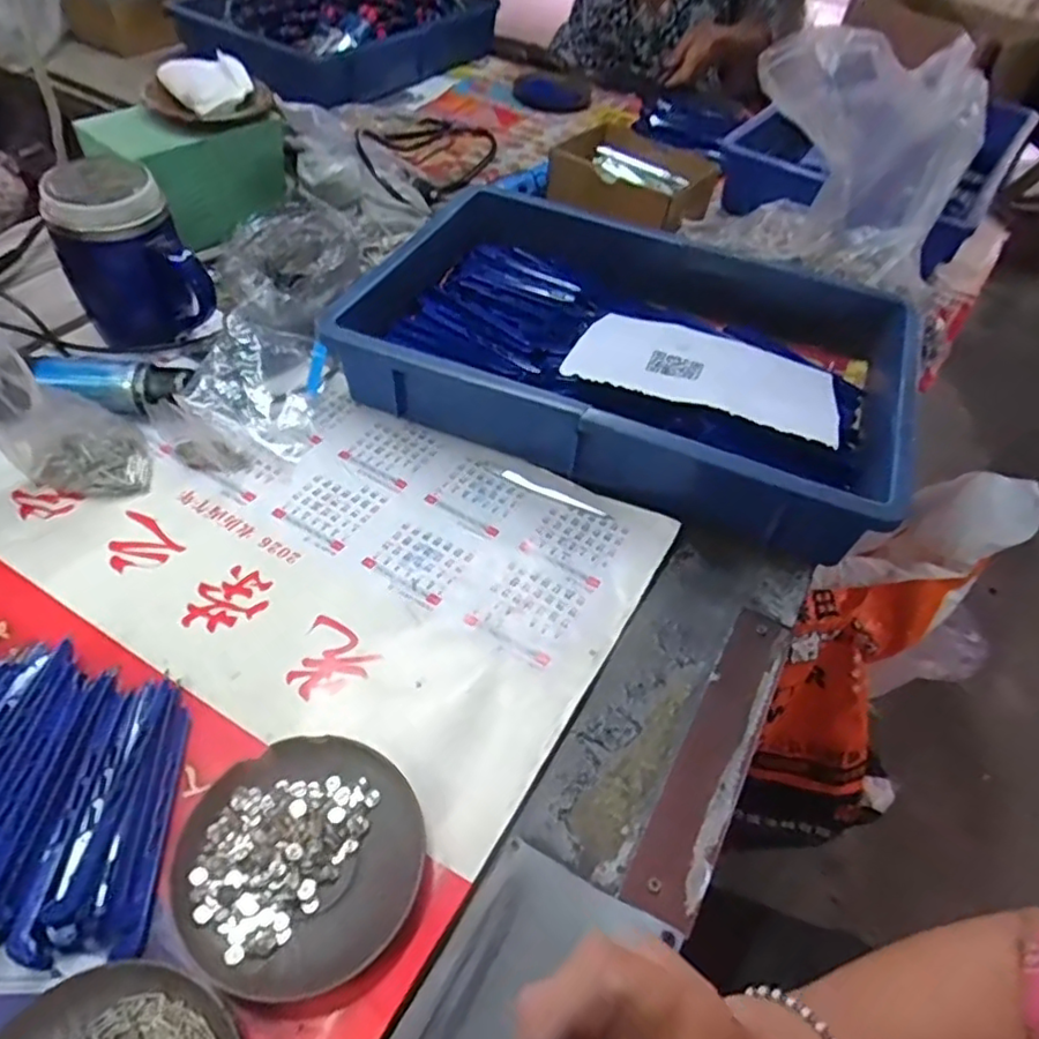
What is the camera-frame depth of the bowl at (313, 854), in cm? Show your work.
Edges: (299, 735), (297, 1002)
Real size across the line of sight ≈ 13.1 cm
Size in the image = √((299 − 297)² + (1002 − 735)²) = 267 px
Focal length ≈ 700 px
Distance from the camera = focal length × real size / size in the image = 700 × 13.1 / 267 = 34.3 cm
